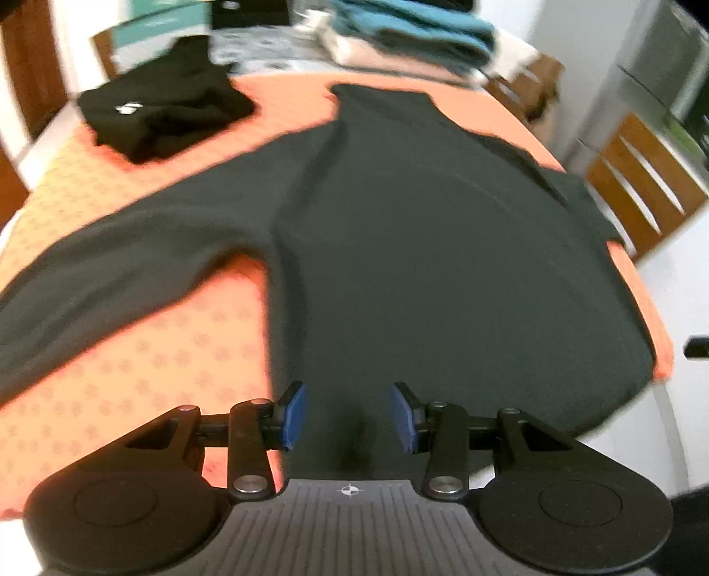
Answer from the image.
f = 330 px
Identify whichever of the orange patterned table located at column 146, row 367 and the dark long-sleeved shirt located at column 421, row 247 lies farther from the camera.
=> dark long-sleeved shirt
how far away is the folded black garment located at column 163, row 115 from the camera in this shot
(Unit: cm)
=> 27.8
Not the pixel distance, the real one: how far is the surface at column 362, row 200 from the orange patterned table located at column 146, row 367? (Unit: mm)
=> 229
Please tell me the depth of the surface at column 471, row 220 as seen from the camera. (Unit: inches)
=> 12.0
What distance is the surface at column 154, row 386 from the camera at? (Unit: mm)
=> 191
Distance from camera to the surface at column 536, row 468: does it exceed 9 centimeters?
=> No
